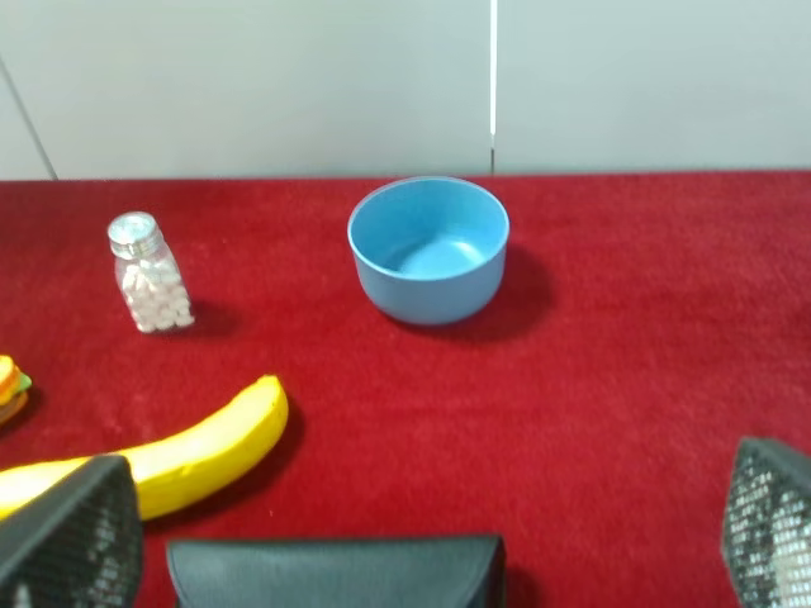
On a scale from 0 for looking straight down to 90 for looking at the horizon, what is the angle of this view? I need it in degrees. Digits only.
46
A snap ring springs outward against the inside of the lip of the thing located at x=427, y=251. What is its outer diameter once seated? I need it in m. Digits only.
0.11
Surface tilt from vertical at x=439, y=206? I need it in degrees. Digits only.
5
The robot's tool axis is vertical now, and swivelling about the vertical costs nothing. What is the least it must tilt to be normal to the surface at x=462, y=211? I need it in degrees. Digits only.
85
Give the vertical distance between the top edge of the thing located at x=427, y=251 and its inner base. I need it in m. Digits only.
0.05
